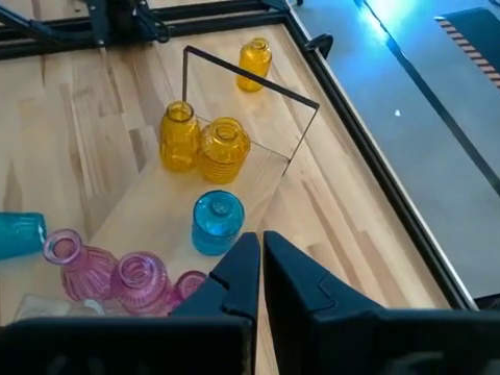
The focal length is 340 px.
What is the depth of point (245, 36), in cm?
76.2
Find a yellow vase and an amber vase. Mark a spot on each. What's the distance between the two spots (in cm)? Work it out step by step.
Yellow vase: at (178, 130), depth: about 45.2 cm
Amber vase: at (225, 140), depth: about 45.0 cm
Difference across the image: about 6.4 cm
Depth difference = 45.2 - 45.0 = 0.2 cm
Distance = sqrt(difference across the image^2 + depth difference^2) = sqrt(6.4^2 + 0.2^2) = 6.4 cm
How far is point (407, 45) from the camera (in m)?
2.191
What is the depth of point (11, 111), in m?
0.597
